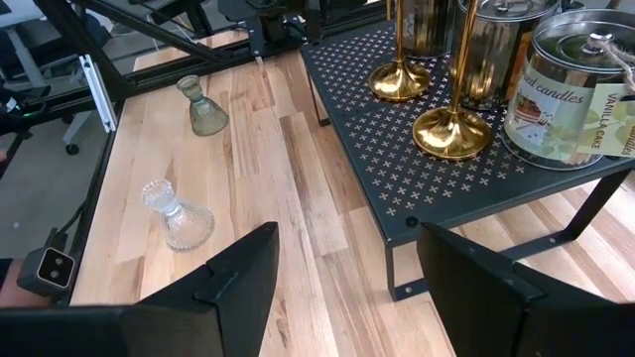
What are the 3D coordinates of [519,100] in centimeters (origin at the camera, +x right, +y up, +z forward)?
(14.9, 6.1, 24.3)

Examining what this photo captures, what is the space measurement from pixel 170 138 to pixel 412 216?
500 mm

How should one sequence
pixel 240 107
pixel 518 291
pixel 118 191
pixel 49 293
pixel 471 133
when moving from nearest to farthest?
pixel 518 291, pixel 471 133, pixel 49 293, pixel 118 191, pixel 240 107

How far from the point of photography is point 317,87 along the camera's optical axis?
1.243ft

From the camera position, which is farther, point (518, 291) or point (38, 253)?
point (38, 253)

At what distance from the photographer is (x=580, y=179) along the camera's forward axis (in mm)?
249

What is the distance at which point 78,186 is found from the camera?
1.864 feet

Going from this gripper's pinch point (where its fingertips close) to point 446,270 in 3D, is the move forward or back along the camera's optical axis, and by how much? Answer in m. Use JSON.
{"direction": "back", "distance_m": 0.024}

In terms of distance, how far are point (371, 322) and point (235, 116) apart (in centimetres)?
43.1

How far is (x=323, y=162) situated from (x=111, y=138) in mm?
438

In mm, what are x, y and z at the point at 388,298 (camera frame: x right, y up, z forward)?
(70, -128, 346)

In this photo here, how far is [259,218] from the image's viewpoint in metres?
0.442

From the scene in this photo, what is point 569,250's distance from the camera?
34.6 cm

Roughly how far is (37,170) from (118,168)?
0.697 feet

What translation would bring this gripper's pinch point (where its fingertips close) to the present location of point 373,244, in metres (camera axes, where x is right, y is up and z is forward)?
(0.050, -0.059, 0.279)

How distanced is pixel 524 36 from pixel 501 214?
0.212m

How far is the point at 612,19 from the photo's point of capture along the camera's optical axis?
0.728ft

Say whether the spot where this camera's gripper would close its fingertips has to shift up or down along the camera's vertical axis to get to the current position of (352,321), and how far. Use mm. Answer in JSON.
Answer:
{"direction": "down", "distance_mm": 131}

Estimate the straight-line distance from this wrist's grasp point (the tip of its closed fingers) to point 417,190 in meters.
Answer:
0.167

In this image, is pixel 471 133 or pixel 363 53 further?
pixel 363 53

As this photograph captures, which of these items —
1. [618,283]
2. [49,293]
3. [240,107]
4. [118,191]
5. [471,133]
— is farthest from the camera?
[240,107]

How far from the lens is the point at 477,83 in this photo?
29.8 cm

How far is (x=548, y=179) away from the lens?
9.82 inches

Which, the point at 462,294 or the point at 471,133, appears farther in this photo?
the point at 471,133

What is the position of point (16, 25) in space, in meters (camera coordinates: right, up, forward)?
(-1.530, 0.771, 1.590)

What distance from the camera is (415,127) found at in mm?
299

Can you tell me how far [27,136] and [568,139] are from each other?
958 millimetres
